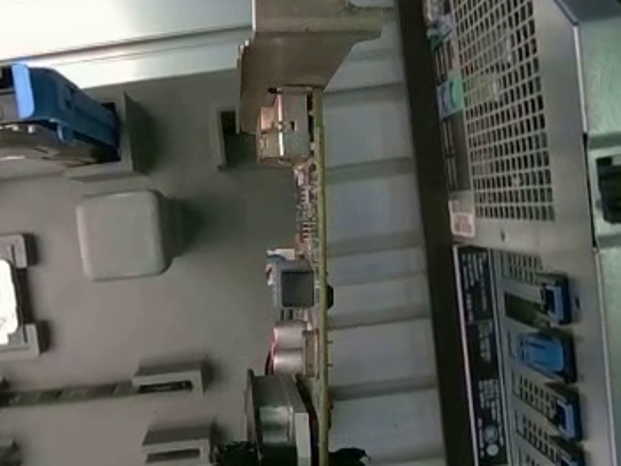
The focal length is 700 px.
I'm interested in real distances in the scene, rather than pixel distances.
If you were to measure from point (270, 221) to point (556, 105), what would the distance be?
0.18 metres

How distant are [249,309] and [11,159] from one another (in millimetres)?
154

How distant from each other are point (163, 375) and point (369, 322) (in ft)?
0.38

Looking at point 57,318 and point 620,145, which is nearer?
point 620,145

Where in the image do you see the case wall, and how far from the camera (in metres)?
[500, 99], 0.280 metres

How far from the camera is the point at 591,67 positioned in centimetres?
21.2

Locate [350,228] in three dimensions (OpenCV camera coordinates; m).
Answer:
(0.021, -0.002, 0.379)

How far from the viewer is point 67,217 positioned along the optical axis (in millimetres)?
362

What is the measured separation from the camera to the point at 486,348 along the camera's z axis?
370 mm

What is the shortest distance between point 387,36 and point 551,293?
18.5 cm

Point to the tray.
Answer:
(202,276)

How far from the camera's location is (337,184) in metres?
0.38

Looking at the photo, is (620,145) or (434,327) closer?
(620,145)

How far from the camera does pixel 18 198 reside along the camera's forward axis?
0.36 metres

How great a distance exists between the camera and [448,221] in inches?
14.39

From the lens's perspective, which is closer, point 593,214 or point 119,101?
point 593,214

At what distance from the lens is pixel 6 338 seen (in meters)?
0.35

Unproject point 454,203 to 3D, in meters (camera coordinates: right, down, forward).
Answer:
(0.071, -0.014, 0.357)

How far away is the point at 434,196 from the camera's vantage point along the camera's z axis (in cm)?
36.5

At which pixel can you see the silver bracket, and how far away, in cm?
(295, 20), 13.0 cm
